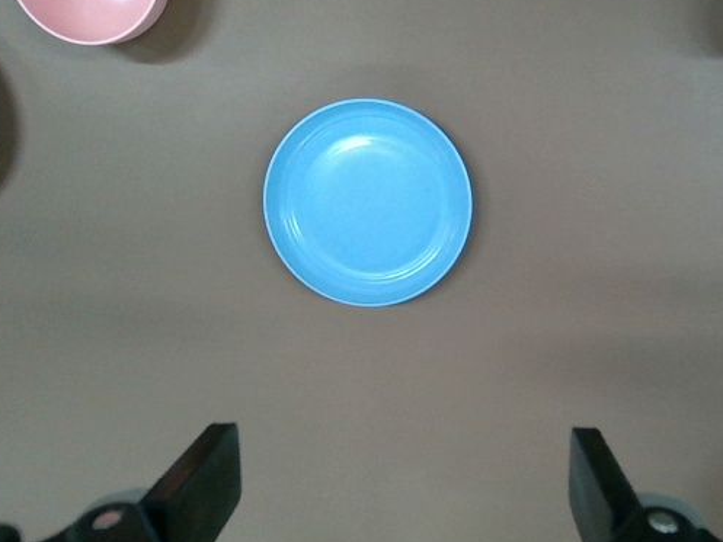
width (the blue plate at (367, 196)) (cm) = 19.9
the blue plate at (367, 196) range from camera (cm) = 55.4
